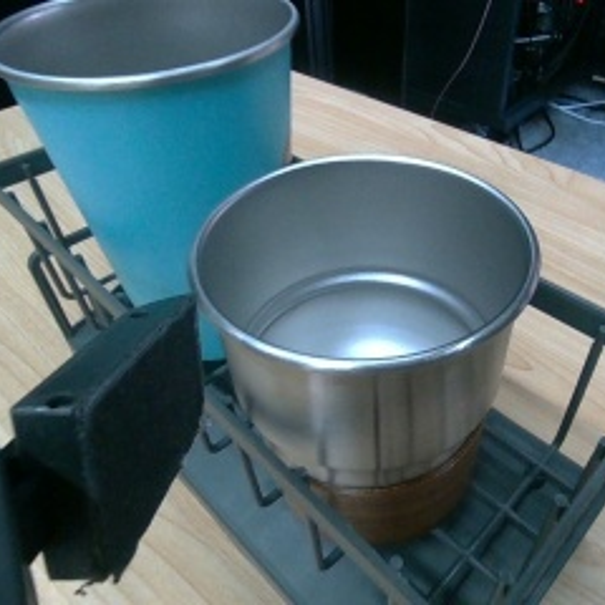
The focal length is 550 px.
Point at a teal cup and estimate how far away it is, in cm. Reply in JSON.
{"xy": [152, 137], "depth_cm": 13.4}
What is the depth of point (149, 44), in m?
0.188
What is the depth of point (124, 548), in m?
0.068
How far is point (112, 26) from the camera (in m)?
0.180
